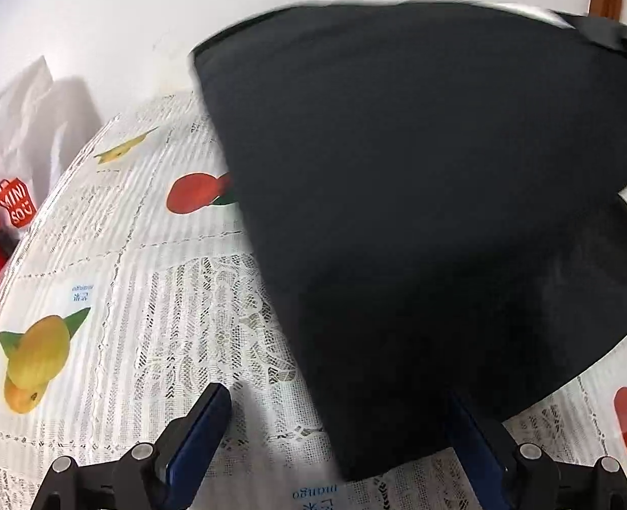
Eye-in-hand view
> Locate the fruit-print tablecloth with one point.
(147, 307)
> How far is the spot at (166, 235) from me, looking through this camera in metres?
Approximately 0.18 m.
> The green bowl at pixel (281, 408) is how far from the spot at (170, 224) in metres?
I'd need a view that shows the green bowl, and this one doesn't.
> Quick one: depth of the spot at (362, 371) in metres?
Approximately 0.11 m.
